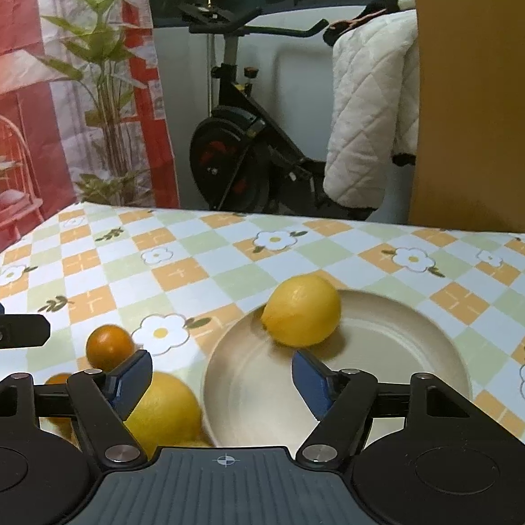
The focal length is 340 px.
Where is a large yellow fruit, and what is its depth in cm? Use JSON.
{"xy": [303, 310], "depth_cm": 24.1}
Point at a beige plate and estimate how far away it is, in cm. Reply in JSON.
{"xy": [253, 405], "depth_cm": 22.9}
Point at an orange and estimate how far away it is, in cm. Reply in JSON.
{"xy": [108, 346], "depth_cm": 24.8}
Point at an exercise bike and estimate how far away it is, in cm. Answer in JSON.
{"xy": [246, 164], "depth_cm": 123.1}
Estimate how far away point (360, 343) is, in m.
0.26
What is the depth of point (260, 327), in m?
0.28
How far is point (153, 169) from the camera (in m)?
1.13
